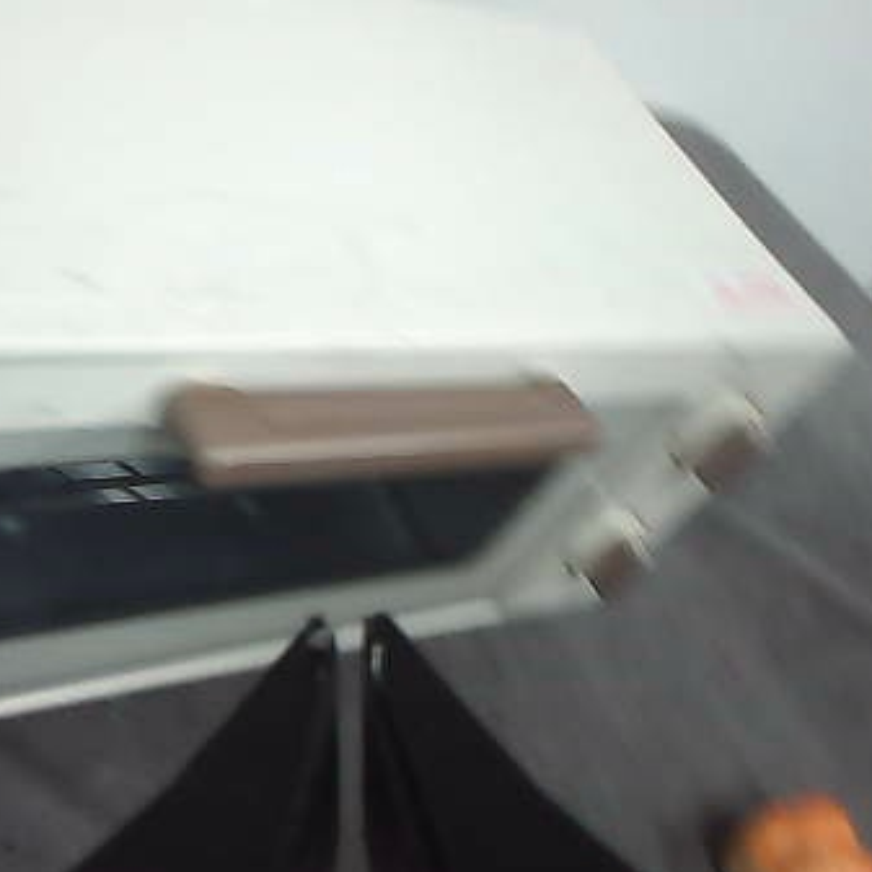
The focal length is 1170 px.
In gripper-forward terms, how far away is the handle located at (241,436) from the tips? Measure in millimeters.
Something like 149 millimeters.
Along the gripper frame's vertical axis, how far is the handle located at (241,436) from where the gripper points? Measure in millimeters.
You'd move 40 millimeters down.
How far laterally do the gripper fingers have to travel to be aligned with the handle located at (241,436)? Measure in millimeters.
About 27 millimeters left.
